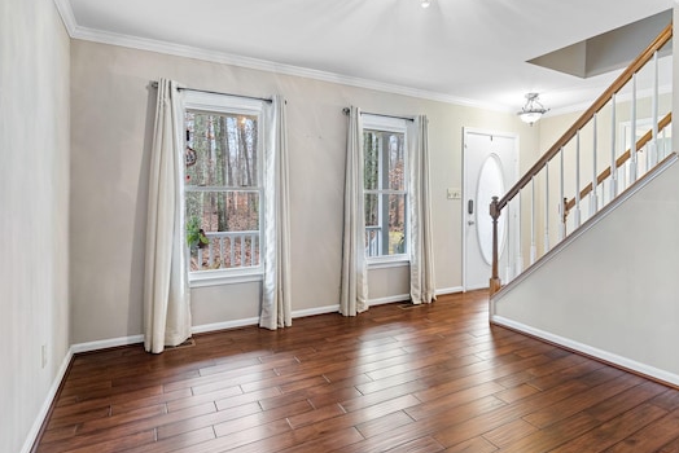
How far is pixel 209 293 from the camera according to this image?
12.5ft

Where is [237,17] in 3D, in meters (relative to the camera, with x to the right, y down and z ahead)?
(-0.73, -1.52, 2.95)

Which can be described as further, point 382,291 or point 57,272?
point 382,291

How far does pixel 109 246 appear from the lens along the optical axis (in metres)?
3.40

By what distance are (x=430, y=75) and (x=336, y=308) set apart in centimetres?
269

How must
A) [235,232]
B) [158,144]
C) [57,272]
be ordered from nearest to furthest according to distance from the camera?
1. [57,272]
2. [158,144]
3. [235,232]

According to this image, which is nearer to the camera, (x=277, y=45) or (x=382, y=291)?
(x=277, y=45)

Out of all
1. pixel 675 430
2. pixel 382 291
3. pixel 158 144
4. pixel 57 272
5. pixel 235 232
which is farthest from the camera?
pixel 382 291

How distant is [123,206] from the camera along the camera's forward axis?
343 centimetres

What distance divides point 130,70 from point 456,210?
385cm

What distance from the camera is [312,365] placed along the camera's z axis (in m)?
3.03

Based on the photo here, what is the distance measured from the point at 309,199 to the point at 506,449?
2838 mm

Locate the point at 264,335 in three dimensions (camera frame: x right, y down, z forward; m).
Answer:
(-0.66, 0.99, 3.72)

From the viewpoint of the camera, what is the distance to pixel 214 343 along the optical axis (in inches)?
139

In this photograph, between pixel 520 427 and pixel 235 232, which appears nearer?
pixel 520 427

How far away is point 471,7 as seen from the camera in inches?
105

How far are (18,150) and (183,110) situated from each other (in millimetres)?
1796

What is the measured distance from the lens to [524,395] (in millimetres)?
2471

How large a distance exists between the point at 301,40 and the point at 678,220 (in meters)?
3.05

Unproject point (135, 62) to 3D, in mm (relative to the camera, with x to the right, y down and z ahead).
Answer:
(-1670, -1352, 3418)

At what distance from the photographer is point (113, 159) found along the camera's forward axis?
3.37m

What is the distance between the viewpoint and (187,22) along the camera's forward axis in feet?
10.0

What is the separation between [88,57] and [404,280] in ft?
12.2
